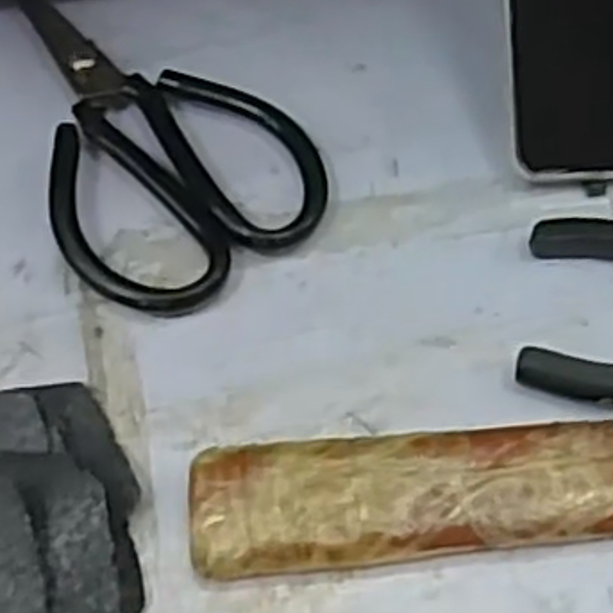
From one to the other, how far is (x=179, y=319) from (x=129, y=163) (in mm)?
71

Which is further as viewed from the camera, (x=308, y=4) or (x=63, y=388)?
(x=308, y=4)

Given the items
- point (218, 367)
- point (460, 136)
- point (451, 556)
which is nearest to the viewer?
point (451, 556)

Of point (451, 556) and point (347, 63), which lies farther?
point (347, 63)

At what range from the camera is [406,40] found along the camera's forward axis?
460 mm

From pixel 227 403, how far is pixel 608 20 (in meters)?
0.207

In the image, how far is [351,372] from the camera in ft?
1.285

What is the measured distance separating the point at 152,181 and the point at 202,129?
3.0cm

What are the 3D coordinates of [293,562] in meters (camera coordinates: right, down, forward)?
(-0.003, 0.077, 0.346)

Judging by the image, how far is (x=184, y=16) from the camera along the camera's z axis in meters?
0.465

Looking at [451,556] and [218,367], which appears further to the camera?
[218,367]

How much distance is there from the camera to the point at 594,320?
15.71 inches

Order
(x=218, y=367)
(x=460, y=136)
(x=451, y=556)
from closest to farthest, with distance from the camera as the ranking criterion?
(x=451, y=556) < (x=218, y=367) < (x=460, y=136)

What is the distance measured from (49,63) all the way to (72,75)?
0.045 ft

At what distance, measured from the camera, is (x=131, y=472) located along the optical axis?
372mm

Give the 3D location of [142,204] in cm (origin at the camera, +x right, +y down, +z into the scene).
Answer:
(-6.2, -3.9, 42.7)

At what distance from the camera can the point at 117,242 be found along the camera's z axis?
0.419m

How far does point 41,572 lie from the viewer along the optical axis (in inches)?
13.48

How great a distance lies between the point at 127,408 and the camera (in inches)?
15.18

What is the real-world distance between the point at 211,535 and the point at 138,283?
104 mm

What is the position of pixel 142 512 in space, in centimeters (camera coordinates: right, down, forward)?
(-5.2, 6.5, 36.6)

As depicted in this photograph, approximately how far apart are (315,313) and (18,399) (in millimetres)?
105

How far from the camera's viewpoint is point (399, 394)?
1.268ft
